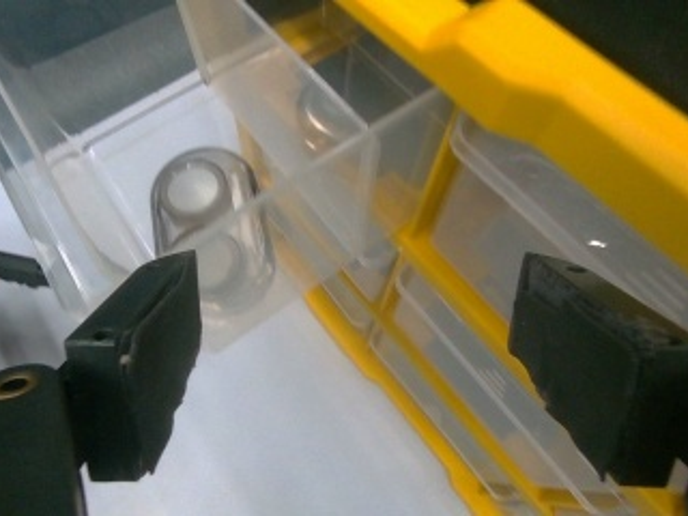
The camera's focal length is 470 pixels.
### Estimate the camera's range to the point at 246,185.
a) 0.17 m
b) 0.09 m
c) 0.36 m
a

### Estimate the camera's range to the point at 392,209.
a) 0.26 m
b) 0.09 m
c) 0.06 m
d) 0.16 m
d

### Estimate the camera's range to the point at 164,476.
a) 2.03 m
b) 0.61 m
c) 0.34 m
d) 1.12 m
c

